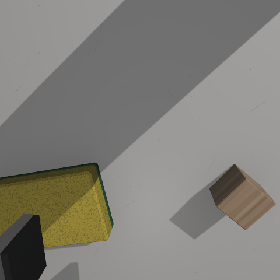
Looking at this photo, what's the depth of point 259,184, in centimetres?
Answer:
about 22.0cm
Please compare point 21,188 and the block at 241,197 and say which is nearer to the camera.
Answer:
the block at 241,197
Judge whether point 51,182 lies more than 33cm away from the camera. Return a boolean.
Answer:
false
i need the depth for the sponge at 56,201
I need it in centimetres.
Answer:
about 22.0cm
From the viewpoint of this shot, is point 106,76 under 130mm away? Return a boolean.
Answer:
false
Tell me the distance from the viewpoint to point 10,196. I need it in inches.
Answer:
about 8.8in
